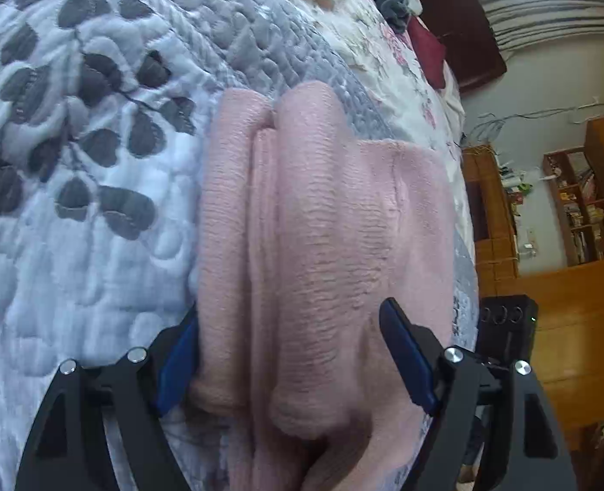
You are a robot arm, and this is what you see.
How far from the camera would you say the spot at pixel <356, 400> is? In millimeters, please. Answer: The spot at pixel <356, 400> sits about 99 mm away.
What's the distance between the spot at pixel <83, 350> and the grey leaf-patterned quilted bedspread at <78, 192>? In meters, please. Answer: About 0.06 m.
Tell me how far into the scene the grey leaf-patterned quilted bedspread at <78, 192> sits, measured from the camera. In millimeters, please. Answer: 71 mm or so.
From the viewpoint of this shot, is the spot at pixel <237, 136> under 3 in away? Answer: No
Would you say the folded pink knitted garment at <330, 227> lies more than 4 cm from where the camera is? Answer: Yes
